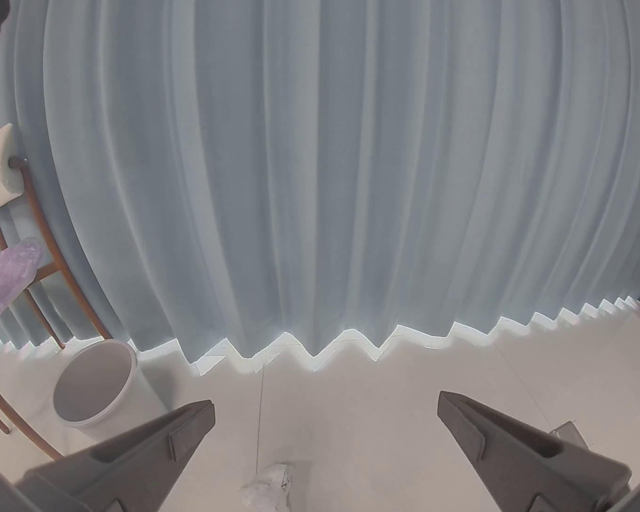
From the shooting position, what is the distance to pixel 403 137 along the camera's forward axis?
436mm

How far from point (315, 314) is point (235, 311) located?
7.85 inches

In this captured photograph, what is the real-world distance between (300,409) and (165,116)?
2.473ft

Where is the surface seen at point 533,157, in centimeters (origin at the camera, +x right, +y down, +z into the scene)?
(50.7, -25.3, 44.9)

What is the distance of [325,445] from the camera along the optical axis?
0.462 metres

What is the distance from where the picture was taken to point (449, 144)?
44.5cm

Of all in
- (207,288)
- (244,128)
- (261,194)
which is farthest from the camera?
(207,288)

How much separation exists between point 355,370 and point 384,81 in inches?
27.54

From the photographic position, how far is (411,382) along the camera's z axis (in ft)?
1.952

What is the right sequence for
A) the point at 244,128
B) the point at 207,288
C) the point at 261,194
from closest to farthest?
the point at 244,128 → the point at 261,194 → the point at 207,288

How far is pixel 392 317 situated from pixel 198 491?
0.665 metres

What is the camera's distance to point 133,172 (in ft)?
1.384

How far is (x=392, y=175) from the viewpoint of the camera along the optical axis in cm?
48.0

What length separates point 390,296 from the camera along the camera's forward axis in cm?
60.4

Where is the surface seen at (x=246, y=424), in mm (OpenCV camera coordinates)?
(-189, 414, 509)

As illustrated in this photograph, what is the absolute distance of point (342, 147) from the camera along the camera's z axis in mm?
464

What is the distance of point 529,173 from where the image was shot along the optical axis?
0.470m

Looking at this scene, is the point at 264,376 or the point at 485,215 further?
the point at 264,376

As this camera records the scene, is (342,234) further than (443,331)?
No

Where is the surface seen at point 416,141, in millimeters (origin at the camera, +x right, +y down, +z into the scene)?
(183, -223, 432)

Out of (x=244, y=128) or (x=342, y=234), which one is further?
(x=342, y=234)

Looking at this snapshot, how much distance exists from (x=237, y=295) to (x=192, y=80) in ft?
1.491

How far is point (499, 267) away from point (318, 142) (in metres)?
0.596
